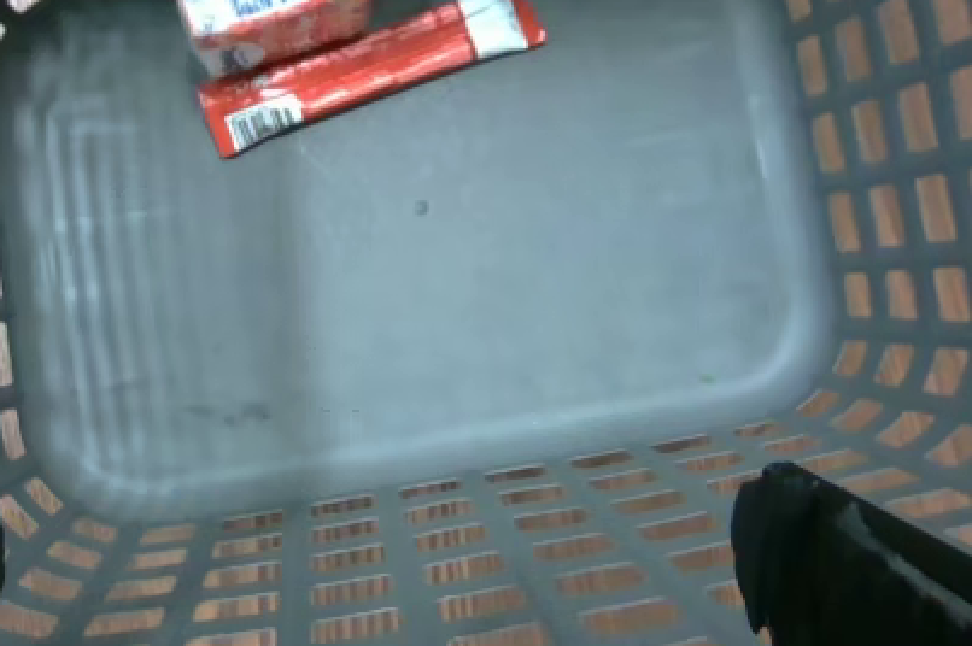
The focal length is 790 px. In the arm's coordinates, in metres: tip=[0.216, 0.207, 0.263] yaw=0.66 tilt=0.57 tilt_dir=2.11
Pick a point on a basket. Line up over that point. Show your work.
Basket: at (370, 382)
Going straight down, the gripper lands at: (334, 371)
Gap right in the image ≈ 0.016 m
Gap up in the image ≈ -0.004 m
Image right, in the arm's axes = (cos(yaw), sin(yaw)) = (cos(0.66), sin(0.66)) = (0.790, 0.613)
Image up, in the arm's axes = (-sin(yaw), cos(yaw)) = (-0.613, 0.790)
Move = gap right × image right + gap up × image up = 0.016 × (0.790, 0.613) + (-0.004) × (-0.613, 0.790) = (0.015, 0.007) m
Goal = tip + move = (0.216, 0.207) + (0.015, 0.007) = (0.231, 0.214) m
Length of the move = √(0.015² + 0.007²) = 0.017 m
Lined up already (within 0.02 m)? 0.017 < 0.02, so yes
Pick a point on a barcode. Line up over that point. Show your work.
Barcode: at (264, 119)
Going straight down, the gripper lands at: (334, 371)
Gap right in the image ≈ -0.033 m
Gap up in the image ≈ 0.109 m
Image right, in the arm's axes = (cos(yaw), sin(yaw)) = (cos(0.66), sin(0.66)) = (0.790, 0.613)
Image up, in the arm's axes = (-sin(yaw), cos(yaw)) = (-0.613, 0.790)
Move = gap right × image right + gap up × image up = -0.033 × (0.790, 0.613) + 0.109 × (-0.613, 0.790) = (-0.093, 0.066) m
Goal = tip + move = (0.216, 0.207) + (-0.093, 0.066) = (0.123, 0.273) m
Length of the move = √((-0.093)² + 0.066²) = 0.114 m
Lined up already (within 0.02 m)? 0.114 ≥ 0.02, so no
